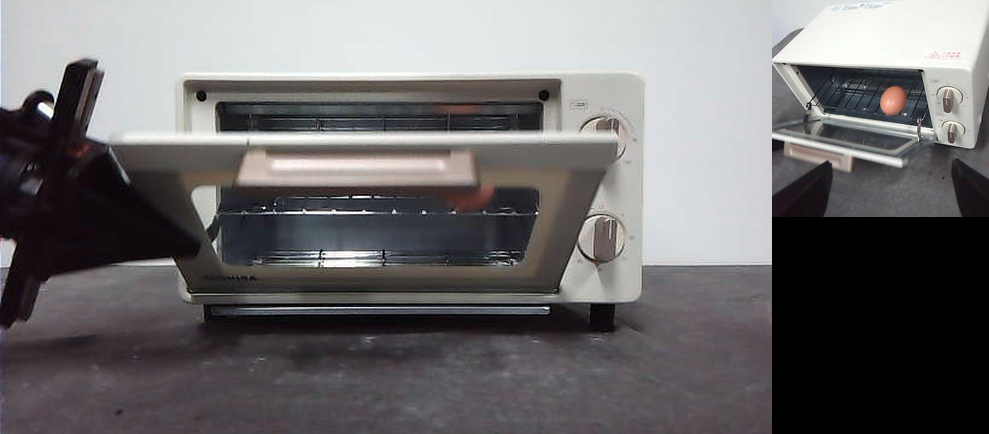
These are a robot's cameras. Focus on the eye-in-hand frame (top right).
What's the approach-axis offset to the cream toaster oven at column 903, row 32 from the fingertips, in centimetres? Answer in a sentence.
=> For the fingertips to be even with the cream toaster oven at column 903, row 32, the arm must advance 31.9 cm.
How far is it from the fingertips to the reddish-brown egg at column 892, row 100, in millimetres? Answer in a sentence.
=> The reddish-brown egg at column 892, row 100 is located 298 mm from the end effector's fingertips.
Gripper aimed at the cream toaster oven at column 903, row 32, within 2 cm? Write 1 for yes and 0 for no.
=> 0
